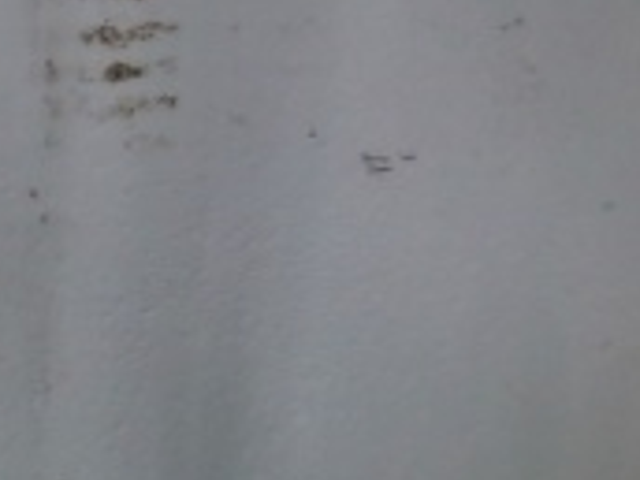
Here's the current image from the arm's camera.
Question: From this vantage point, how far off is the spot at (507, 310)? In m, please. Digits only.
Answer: 0.254

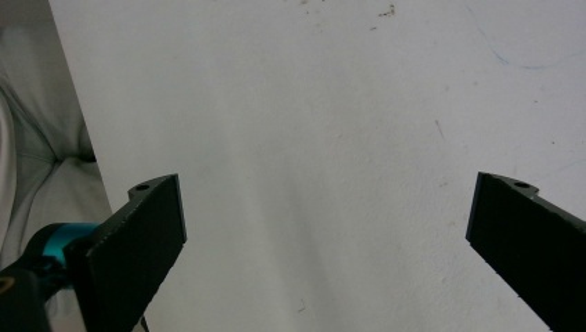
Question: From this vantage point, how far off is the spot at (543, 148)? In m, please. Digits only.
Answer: 0.213

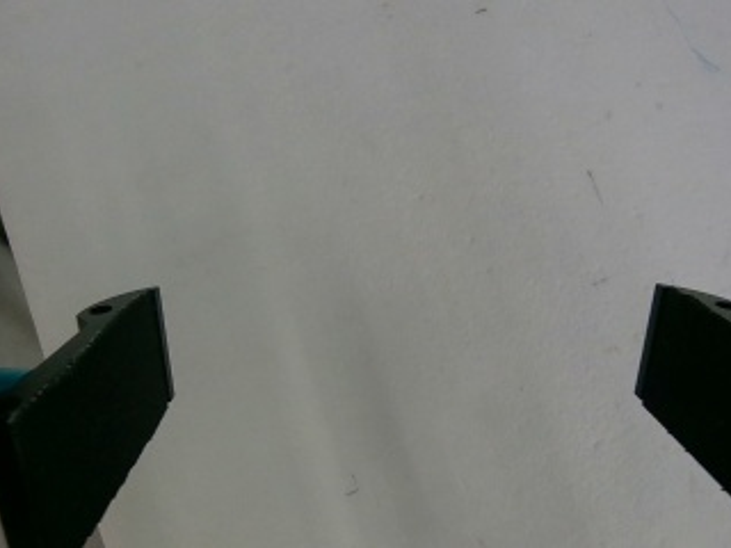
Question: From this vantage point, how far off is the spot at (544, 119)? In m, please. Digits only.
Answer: 0.211

